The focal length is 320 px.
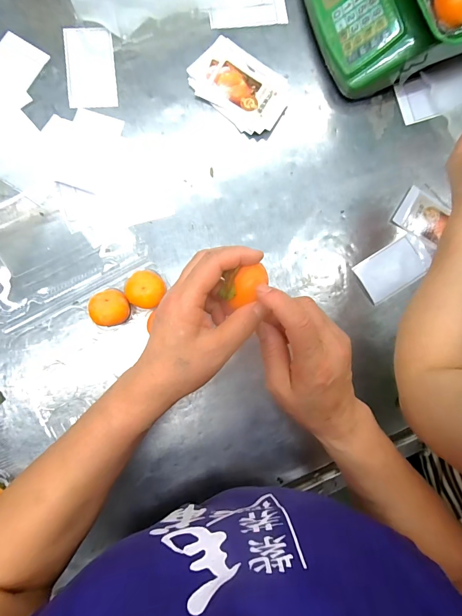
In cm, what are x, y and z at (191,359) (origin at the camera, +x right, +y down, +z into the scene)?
(-3.0, 3.9, 23.9)

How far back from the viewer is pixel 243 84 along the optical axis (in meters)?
0.48

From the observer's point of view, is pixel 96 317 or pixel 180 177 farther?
pixel 180 177

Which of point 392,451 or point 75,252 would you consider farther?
point 75,252

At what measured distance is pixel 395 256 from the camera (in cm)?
48.9

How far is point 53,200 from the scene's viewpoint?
453 mm

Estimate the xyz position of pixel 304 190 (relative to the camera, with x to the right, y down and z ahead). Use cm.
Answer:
(11.3, -18.0, 48.7)

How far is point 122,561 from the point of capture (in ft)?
0.76

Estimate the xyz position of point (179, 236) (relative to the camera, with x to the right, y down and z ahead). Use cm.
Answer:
(-7.5, -10.4, 46.4)

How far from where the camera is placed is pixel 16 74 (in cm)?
45.8

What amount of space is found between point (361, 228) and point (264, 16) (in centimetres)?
36.6

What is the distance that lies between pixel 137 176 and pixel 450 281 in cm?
42.2

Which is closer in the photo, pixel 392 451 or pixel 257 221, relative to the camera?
pixel 392 451

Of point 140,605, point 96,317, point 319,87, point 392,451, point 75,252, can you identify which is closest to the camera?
point 140,605

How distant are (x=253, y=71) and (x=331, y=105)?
0.437 ft

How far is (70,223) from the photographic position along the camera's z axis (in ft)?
1.47

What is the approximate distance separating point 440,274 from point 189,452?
1.260ft

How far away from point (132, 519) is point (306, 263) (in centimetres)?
43.5

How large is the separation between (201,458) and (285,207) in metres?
0.39

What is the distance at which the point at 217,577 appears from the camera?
0.20 metres

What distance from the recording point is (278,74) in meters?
0.49

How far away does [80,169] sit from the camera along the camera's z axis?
45.4 centimetres

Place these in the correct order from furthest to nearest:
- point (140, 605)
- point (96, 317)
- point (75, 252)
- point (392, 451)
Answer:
point (75, 252), point (96, 317), point (392, 451), point (140, 605)
